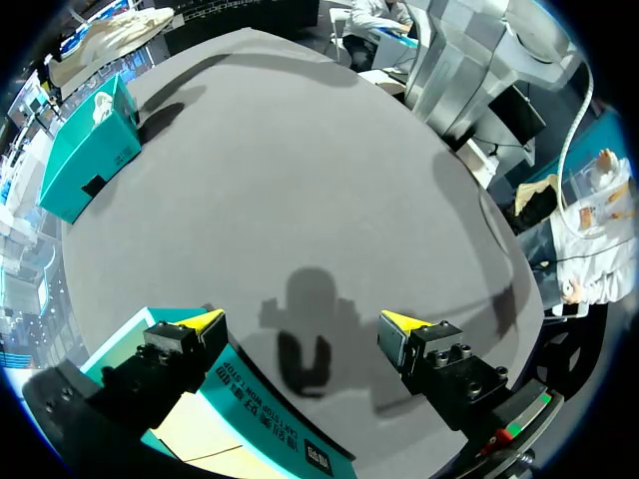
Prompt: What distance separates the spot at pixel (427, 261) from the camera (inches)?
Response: Approximately 12.6 inches

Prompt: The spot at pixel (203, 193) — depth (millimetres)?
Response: Approximately 326 millimetres

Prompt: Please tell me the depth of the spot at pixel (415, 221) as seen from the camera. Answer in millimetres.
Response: Approximately 340 millimetres

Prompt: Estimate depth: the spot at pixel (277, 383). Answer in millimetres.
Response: Approximately 248 millimetres

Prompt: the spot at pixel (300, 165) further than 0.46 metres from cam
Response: No

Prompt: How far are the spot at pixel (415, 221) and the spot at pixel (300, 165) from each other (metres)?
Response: Approximately 0.227 metres

